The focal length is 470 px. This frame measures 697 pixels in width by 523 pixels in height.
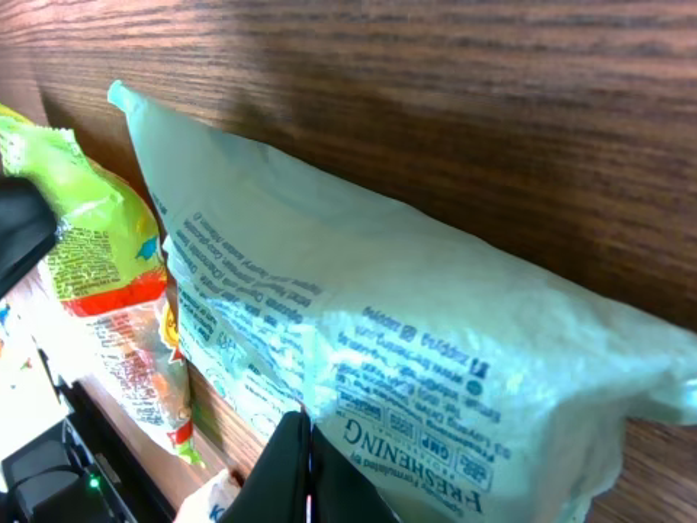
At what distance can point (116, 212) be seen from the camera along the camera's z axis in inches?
5.93

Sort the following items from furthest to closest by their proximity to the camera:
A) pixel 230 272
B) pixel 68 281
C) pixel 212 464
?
pixel 212 464, pixel 68 281, pixel 230 272

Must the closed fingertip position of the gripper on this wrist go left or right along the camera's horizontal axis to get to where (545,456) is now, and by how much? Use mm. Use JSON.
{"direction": "right", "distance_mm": 33}

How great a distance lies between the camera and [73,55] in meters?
0.177

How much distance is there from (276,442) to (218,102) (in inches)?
3.47

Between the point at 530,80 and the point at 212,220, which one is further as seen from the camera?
the point at 212,220

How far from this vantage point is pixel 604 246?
7.0cm

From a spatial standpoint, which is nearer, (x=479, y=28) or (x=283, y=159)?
(x=479, y=28)

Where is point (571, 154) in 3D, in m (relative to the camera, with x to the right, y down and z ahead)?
(0.031, -0.015, 0.069)

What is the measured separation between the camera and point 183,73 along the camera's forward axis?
5.05 inches

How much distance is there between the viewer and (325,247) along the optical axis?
0.080 m

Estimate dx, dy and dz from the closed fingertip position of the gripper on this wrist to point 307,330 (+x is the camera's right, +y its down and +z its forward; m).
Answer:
(0.001, -0.024, -0.021)

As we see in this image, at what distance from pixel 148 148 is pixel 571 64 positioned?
8.2cm

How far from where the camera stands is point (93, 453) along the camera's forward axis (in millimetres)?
425

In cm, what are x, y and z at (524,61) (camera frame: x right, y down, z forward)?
(2.5, -2.8, 6.8)

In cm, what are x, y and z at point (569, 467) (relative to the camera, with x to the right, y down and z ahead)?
(2.9, 2.7, 6.4)

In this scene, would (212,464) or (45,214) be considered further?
(212,464)

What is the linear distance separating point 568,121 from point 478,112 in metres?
0.014

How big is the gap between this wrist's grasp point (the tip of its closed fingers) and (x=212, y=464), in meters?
0.182

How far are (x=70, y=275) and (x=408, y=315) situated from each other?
0.513 feet

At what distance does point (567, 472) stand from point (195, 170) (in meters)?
0.084

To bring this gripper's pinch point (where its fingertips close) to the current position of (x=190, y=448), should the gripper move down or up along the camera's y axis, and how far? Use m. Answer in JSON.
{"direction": "down", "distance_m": 0.055}

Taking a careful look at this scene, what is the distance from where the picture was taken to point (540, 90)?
68 millimetres

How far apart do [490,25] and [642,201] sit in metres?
0.032

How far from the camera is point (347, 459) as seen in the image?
71 millimetres

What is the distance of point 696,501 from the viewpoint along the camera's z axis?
7.6 cm

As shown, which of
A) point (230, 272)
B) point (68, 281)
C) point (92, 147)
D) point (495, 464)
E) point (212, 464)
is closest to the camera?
point (495, 464)
